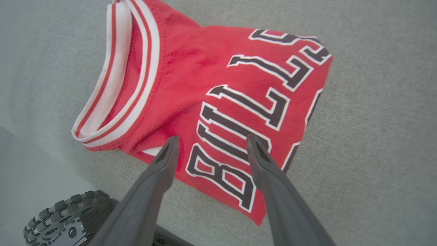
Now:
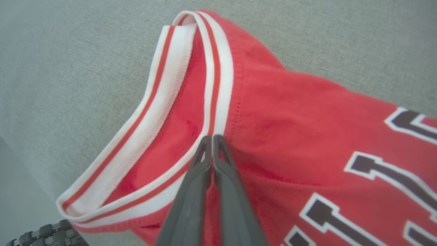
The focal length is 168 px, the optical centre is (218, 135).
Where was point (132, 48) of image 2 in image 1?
[98, 31]
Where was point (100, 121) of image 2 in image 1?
[85, 88]
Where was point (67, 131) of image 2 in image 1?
[62, 101]
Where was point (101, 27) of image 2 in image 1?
[72, 20]
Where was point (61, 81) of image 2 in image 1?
[50, 67]
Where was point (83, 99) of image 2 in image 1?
[69, 76]
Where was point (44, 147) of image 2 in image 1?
[48, 117]
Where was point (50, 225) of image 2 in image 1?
[62, 201]
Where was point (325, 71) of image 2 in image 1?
[230, 23]
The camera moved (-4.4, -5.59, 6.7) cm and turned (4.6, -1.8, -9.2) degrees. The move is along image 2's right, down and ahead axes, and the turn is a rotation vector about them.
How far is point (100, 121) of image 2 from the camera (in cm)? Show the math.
Match in image 1: (85, 88)
Lens distortion: small
Corrected for the turn = (85, 88) rotated by (-4.6, 1.8, 9.2) degrees = (104, 84)
Shift in y = 84 - 121 = -37 px
Pixels from centre = 84 - 135 = -51 px
Depth = (focal length * move down - pixels from centre * move ahead) / shift = (168 * (-5.59) - (-51) * 6.7) / (-37) = (-939.12 - (-341.7)) / (-37) = -597.42 / (-37) = 16.1 cm
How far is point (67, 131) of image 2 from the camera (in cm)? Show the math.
Match in image 1: (62, 101)
Lens distortion: too large to triangulate
Estimated depth: about 16.4 cm
